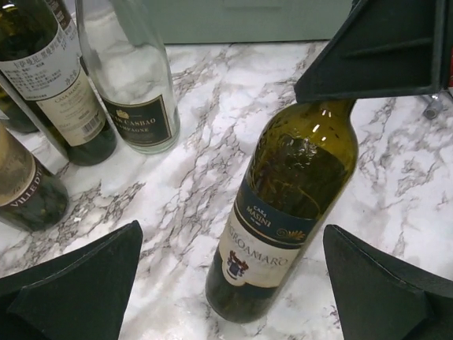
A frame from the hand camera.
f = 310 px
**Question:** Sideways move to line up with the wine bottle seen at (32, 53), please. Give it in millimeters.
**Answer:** Left 172 millimeters

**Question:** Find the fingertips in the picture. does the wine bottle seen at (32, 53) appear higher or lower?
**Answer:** Higher

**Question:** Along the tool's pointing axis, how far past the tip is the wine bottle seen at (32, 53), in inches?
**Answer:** 6.8 inches

